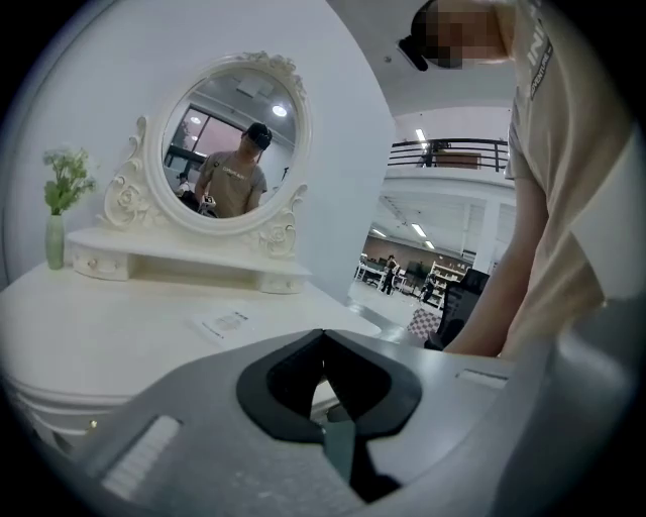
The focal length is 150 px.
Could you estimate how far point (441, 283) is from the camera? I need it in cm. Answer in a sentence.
Point (441, 283) lies at roughly 475 cm from the camera.
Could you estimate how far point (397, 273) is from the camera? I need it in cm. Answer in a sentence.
Point (397, 273) lies at roughly 529 cm from the camera.
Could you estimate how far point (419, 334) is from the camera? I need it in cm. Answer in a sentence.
Point (419, 334) lies at roughly 235 cm from the camera.
